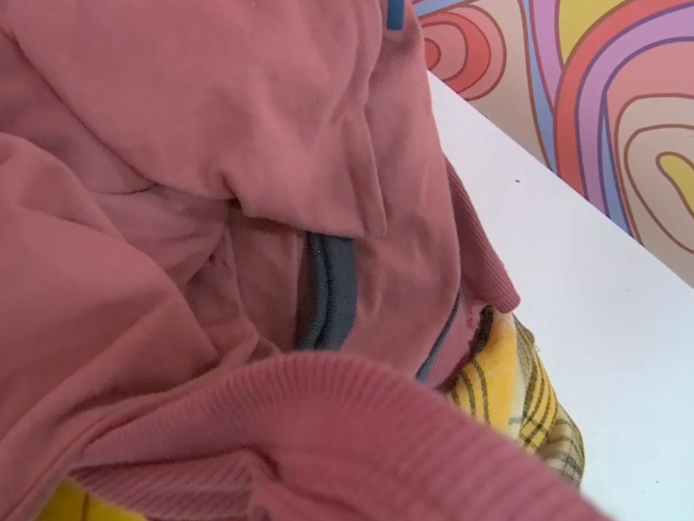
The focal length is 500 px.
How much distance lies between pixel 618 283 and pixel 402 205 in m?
0.338

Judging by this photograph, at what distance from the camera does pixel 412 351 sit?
226 mm

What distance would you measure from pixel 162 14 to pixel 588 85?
50.6 cm

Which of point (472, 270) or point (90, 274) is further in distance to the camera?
point (472, 270)

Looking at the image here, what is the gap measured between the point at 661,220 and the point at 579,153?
0.105 metres

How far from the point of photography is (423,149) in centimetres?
22.4

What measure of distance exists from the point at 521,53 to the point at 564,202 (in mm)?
168

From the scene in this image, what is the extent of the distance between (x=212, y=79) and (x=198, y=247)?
57mm

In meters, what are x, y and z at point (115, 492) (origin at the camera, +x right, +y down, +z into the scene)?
(-0.052, 0.048, 0.111)

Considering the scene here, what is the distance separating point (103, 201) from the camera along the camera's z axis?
0.516 ft

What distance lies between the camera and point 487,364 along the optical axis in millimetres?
280

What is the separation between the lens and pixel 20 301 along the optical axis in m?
0.118

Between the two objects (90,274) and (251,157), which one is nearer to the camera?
(90,274)

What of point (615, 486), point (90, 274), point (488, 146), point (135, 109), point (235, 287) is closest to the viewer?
point (90, 274)

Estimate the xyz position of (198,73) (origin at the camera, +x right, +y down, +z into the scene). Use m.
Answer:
(-0.048, -0.056, 0.155)

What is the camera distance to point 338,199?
0.201 metres

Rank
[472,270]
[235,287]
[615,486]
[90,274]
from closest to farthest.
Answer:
[90,274]
[235,287]
[472,270]
[615,486]

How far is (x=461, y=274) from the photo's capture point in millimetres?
270

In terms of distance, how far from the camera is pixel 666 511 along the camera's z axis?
0.363m

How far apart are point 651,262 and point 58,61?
0.538 metres

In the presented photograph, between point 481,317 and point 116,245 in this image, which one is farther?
point 481,317

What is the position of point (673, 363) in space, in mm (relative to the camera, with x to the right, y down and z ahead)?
(267, 78, 450)

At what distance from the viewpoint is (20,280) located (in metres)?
0.118
